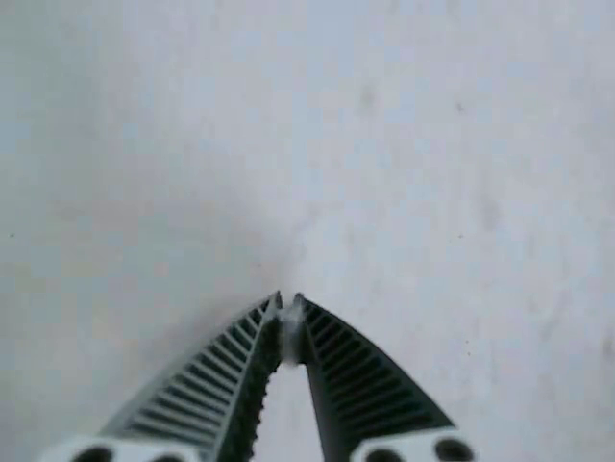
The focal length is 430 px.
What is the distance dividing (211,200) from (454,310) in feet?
0.28

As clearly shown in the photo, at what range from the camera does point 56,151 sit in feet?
0.46

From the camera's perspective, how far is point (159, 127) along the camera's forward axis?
0.14m

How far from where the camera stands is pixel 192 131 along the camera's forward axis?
0.14 m

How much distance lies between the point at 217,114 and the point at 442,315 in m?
0.10

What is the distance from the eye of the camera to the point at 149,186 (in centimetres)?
13.9

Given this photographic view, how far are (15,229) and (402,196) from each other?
0.408ft

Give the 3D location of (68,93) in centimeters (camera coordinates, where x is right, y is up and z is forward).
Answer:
(-7.6, 4.4, 13.9)

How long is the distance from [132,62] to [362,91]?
0.242ft

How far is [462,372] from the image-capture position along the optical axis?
14.0 centimetres

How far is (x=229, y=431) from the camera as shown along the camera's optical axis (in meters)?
0.08

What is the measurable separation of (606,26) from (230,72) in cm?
12.1

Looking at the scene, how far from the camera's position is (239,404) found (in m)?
0.09

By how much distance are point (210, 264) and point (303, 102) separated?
0.195ft

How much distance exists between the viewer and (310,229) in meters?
0.14

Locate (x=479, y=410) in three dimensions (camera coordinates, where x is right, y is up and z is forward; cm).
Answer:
(5.6, -5.7, 14.0)

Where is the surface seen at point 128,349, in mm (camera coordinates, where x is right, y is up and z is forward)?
(-58, -38, 140)

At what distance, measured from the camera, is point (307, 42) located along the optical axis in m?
0.14
